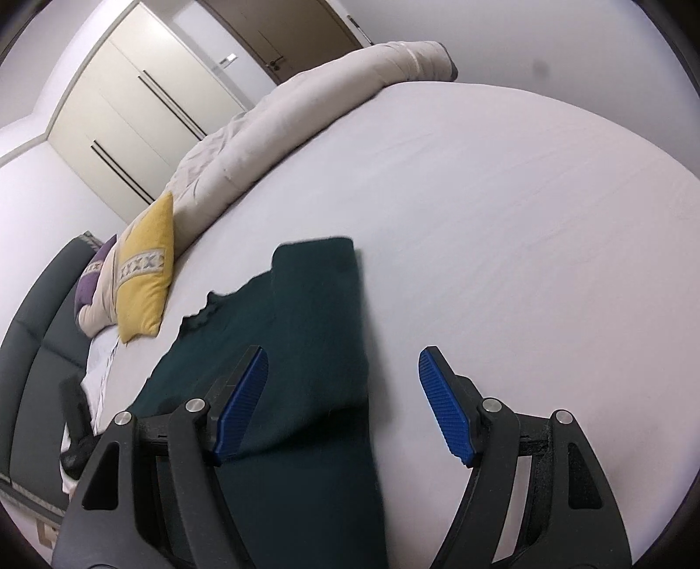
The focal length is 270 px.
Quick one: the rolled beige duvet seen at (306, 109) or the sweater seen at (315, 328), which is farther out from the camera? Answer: The rolled beige duvet
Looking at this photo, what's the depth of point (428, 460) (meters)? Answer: 0.123 meters
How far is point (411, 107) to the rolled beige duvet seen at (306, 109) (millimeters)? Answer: 311 millimeters
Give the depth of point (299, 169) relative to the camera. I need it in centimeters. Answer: 49.7 centimeters
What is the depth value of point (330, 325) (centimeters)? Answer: 19.8 centimeters
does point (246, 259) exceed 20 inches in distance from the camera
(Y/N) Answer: N
